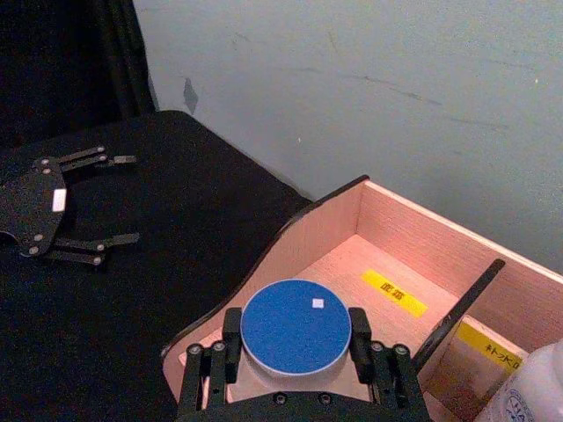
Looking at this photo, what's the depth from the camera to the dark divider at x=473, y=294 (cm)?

18.7 cm

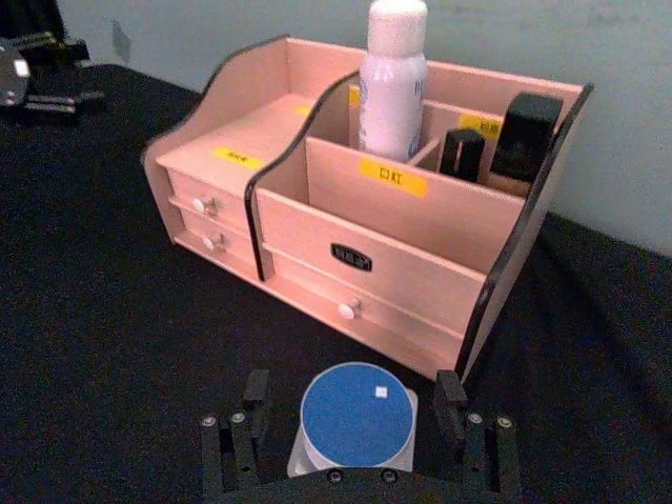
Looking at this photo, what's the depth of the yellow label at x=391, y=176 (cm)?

27.9 cm

